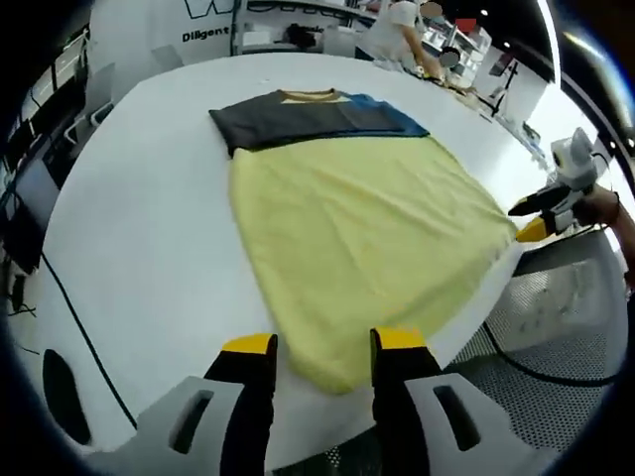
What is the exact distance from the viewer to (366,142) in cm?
26.4

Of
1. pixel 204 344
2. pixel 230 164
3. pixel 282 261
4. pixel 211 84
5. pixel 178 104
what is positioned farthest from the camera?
pixel 211 84

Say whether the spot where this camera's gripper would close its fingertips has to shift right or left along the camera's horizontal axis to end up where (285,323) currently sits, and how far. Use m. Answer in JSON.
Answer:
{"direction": "left", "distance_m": 0.022}

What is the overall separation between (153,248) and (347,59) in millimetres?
1210

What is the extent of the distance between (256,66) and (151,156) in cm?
52.0

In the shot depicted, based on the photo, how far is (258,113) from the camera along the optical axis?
10.45 inches

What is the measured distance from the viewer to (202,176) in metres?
0.185

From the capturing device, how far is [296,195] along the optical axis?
0.188m

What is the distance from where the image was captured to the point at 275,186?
18.9 centimetres

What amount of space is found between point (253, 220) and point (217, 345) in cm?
10.1

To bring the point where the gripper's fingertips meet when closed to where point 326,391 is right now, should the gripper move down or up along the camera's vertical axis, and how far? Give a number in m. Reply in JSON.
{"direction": "down", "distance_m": 0.046}

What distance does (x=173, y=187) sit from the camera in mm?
171

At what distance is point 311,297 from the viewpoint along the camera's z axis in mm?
140

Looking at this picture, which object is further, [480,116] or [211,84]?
[480,116]

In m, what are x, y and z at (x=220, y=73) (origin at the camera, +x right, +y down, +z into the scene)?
(-0.298, -0.479, 0.420)

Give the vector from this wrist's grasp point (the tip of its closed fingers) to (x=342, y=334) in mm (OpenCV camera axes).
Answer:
(16, 14, 5)

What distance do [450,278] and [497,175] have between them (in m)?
0.381

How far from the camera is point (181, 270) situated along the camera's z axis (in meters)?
0.131

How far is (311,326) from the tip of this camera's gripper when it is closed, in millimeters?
10

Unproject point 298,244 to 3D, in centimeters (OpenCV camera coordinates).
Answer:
(-1.9, 0.5, 16.1)

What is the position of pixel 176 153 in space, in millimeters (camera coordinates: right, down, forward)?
(-183, -106, 200)

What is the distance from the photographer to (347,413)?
0.100 m

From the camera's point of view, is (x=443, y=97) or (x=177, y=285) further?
(x=443, y=97)

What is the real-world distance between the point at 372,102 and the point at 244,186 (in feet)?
1.129

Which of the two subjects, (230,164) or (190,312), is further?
(230,164)

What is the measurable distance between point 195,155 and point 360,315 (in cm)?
24.1

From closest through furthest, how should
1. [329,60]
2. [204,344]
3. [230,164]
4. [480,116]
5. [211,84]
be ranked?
1. [204,344]
2. [230,164]
3. [211,84]
4. [329,60]
5. [480,116]
